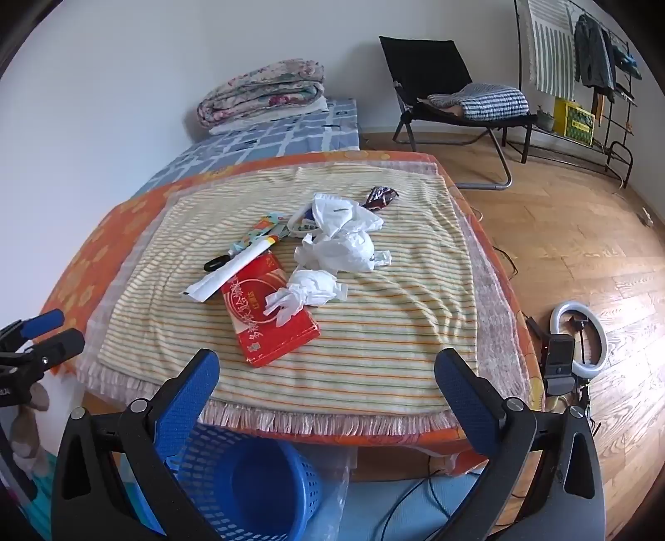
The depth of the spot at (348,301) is 28 cm.
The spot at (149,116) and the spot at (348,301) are 139 cm apart.
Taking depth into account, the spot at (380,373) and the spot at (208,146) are 130 cm apart.
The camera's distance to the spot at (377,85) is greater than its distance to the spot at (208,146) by 33 cm.
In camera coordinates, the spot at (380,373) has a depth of 23 cm.
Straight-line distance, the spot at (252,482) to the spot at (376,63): 214 cm.
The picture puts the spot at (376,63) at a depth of 128 cm.
